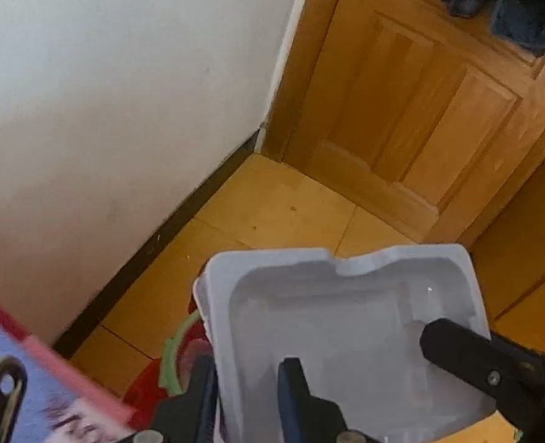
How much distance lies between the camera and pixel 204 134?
1.058 meters

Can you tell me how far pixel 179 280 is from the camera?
1086mm

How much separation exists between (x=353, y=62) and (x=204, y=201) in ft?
2.335

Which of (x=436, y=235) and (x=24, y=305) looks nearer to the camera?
(x=24, y=305)

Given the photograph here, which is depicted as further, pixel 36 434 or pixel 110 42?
pixel 110 42

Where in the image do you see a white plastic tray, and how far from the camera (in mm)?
[340,337], 140 mm

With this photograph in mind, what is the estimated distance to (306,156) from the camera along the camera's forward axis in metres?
1.573

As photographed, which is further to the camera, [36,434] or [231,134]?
[231,134]

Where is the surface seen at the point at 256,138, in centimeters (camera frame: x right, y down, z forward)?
(-6.4, -34.1, 153.4)

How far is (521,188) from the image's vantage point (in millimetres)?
1185

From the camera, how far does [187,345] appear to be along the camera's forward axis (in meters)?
0.504

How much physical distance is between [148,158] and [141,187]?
8.1 cm

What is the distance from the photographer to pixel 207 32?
787 mm

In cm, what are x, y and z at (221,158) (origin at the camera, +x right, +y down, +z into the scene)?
(-17.2, -21.7, 127.3)

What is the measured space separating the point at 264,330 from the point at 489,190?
55.23 inches

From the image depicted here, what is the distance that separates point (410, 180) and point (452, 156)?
208 mm

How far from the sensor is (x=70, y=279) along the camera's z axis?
74.6cm

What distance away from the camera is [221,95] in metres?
1.033
